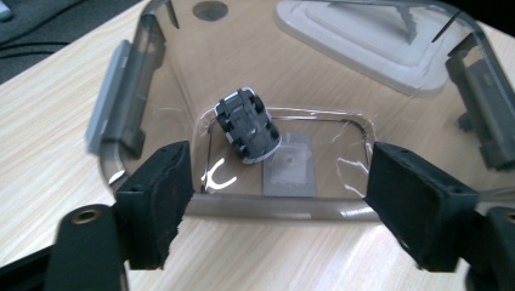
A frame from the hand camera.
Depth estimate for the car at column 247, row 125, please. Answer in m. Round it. 0.24
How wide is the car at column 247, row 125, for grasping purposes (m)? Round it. 0.05
